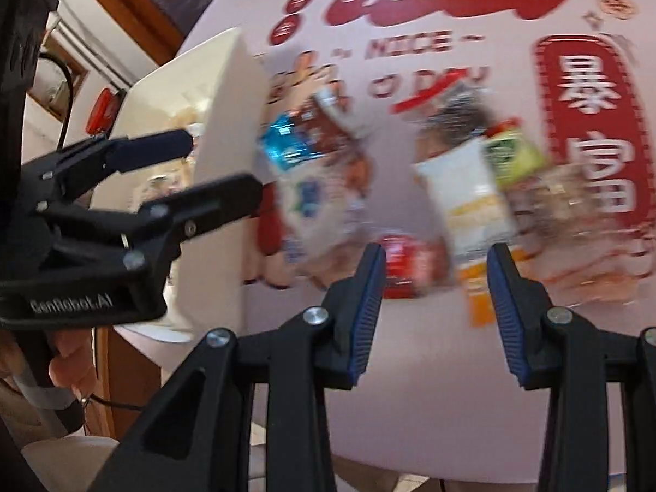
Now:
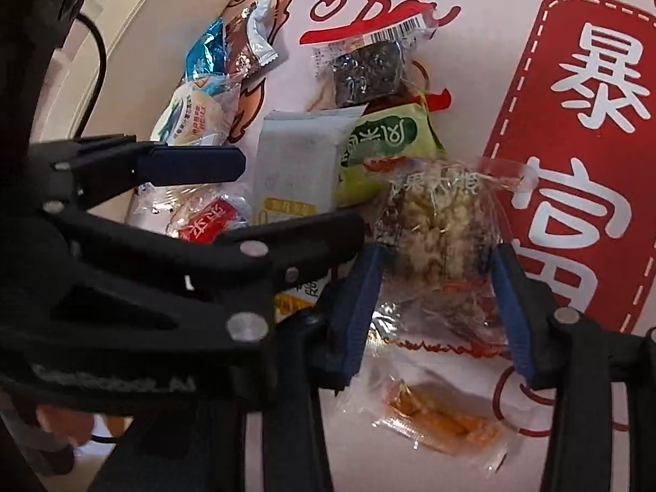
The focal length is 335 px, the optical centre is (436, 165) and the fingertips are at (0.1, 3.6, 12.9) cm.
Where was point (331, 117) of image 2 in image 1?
[462, 150]
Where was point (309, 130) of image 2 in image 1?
[458, 161]
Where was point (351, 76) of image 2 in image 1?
[455, 123]
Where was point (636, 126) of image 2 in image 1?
[615, 104]
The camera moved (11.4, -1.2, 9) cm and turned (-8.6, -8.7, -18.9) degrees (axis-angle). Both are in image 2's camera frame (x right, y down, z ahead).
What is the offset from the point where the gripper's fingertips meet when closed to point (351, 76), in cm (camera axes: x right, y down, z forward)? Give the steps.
Same point in image 1: (455, 123)
Lens distortion: small
With the camera's turn undone = (455, 123) rotated by (8.6, 8.7, 18.9) degrees = (529, 87)
Disparity in x = 529 - 351 = 178 px
Pixels from centre = 529 - 436 = 93 px
Depth = (focal length · move right - pixels from centre · move ahead) / disparity = (335 · 11.4 - 93 · 9) / 178 = (3819 - 837) / 178 = 2982 / 178 = 16.8 cm
Right of the camera ≈ -4.4 cm
Down from the camera ≈ -4.7 cm
From the fingertips = (right, down, depth) - fingertips = (-4.4, -4.7, 16.8) - (0.1, 3.6, 12.9) = (-4.5, -8.3, 3.9) cm
Between the fingers? no
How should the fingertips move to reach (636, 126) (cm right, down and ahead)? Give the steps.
Same point in image 1: (615, 104)
Lens distortion: too large to triangulate
Depth by eye ≈ 14.4 cm
Right of the camera ≈ 10.0 cm
Down from the camera ≈ -1.9 cm
From the fingertips = (right, down, depth) - fingertips = (10.0, -1.9, 14.4) - (0.1, 3.6, 12.9) = (9.9, -5.5, 1.5) cm
Between the fingers? no
